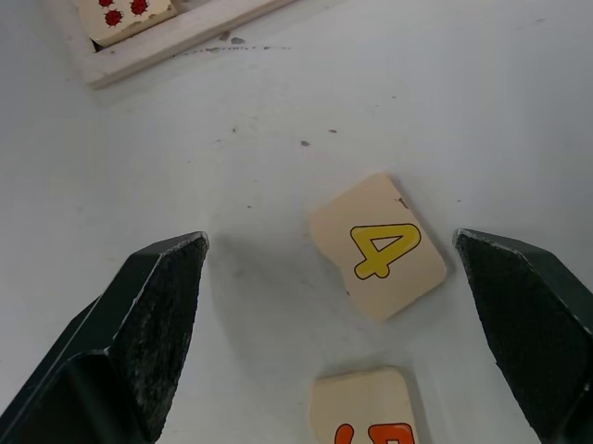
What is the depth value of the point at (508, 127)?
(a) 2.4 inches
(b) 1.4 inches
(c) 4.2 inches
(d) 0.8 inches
(c) 4.2 inches
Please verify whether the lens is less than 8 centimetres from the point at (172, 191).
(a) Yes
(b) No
(b) No
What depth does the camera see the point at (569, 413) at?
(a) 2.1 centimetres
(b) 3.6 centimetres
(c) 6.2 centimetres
(c) 6.2 centimetres
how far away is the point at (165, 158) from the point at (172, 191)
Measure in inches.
0.4 inches
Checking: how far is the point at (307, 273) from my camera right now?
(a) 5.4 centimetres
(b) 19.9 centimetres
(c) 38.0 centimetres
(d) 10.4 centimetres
(d) 10.4 centimetres
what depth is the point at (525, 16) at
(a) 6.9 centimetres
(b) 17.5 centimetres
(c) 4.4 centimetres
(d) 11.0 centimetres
(d) 11.0 centimetres
